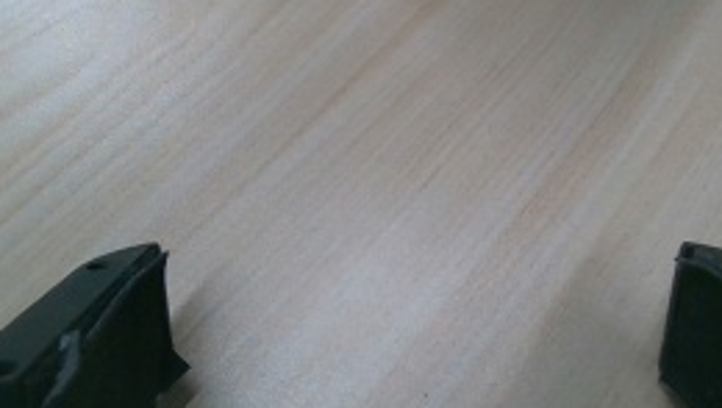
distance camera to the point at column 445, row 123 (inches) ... 5.2
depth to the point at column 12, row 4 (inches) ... 5.9
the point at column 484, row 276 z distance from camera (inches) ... 4.4
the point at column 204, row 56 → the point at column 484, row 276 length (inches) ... 3.2
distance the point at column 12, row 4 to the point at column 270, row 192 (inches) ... 3.4
